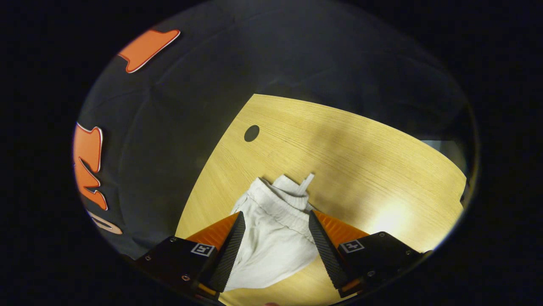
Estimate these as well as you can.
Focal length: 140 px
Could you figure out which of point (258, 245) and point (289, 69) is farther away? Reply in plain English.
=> The more distant is point (289, 69).
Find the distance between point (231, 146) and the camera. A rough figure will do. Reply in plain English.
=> I'd say 38 cm.
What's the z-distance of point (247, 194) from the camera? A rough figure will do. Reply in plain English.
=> I'd say 27 cm.
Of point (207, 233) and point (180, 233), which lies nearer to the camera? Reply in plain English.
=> Point (207, 233) is closer.
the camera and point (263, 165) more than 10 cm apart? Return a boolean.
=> true
